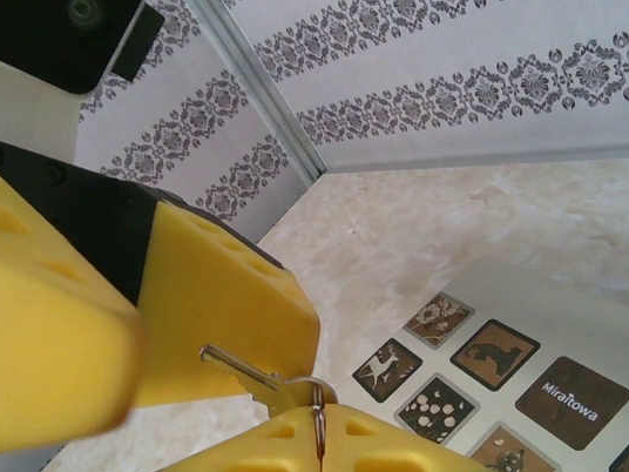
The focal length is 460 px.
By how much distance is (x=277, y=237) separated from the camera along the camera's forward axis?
0.747 metres

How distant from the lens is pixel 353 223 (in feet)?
2.125

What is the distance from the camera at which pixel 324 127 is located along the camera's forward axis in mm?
817

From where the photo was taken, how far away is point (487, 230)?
1.587 feet

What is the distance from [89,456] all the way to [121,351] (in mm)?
629

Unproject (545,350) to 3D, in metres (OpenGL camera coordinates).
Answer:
(0.127, -0.063, -0.250)

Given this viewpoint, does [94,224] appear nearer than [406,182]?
Yes

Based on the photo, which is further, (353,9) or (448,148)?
(448,148)

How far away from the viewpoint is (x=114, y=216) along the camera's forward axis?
0.135 meters

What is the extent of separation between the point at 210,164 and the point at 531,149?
498 mm

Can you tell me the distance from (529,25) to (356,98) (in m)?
0.286

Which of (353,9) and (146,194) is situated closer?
(146,194)

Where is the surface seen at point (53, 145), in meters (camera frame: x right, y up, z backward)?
(-0.074, 0.026, -0.131)

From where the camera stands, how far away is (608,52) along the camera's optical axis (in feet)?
1.462

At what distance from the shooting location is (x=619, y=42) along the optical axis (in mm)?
436

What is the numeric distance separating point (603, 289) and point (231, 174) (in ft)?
2.005

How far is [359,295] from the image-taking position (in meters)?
0.520

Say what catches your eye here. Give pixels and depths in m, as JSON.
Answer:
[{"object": "beige box", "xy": [548, 382], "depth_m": 0.235}, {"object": "small silver key", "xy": [245, 373], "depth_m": 0.099}]
